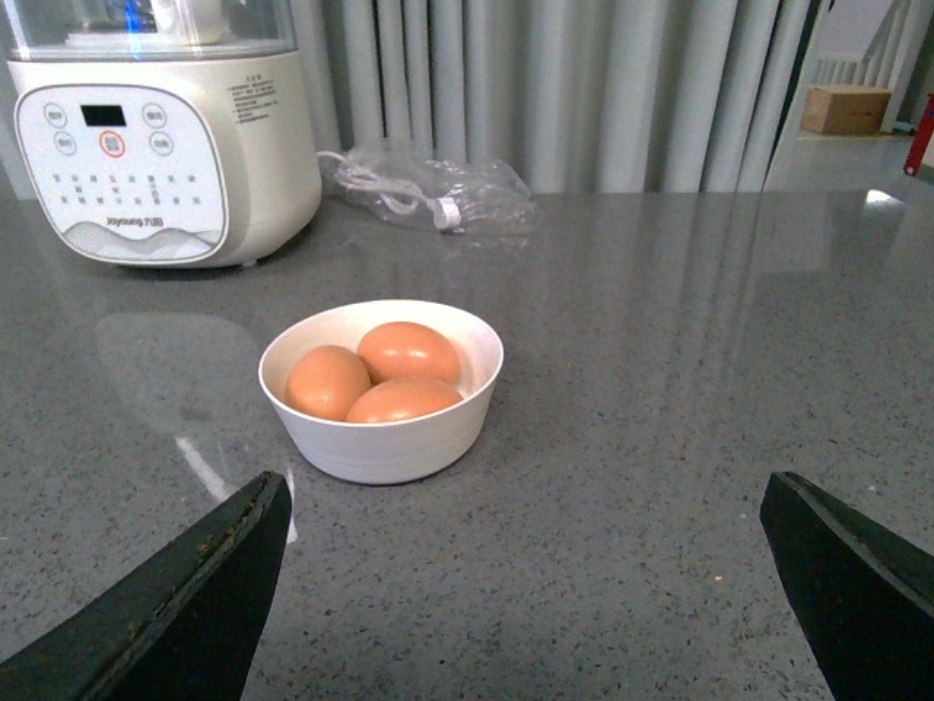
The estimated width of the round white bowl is 4 in.
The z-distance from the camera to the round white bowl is 10 in.
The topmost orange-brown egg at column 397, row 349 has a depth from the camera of 12 in.
